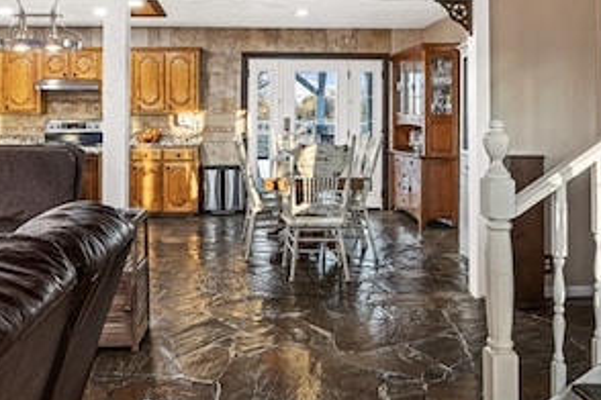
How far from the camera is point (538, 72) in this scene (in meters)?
4.47

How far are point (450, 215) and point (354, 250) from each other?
5.30 feet

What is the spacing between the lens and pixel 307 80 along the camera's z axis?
858cm

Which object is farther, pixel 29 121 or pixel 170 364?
pixel 29 121

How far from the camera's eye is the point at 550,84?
4488mm

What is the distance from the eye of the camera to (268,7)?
6647 mm

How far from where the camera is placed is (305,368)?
3332mm

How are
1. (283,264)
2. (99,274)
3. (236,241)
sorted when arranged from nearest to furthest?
(99,274)
(283,264)
(236,241)

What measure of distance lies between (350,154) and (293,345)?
178 centimetres

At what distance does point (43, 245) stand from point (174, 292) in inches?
130

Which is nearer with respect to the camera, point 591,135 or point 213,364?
point 213,364

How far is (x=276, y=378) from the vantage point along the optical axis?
3.20 metres

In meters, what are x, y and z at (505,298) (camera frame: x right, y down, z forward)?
(0.63, 0.30, 2.13)

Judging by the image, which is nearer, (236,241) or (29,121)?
(236,241)

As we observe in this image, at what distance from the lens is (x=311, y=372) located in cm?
328

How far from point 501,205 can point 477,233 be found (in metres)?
2.49

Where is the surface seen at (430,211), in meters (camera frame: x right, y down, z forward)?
(1.38, 0.10, 7.23)

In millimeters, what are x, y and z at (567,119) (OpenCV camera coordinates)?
(1784, -556, 4518)

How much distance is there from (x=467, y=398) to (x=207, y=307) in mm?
1829

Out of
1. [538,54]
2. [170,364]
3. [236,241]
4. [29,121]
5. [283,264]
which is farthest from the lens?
[29,121]

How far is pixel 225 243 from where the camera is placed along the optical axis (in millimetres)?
6305

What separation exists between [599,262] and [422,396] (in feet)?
3.61

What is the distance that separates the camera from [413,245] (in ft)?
20.7
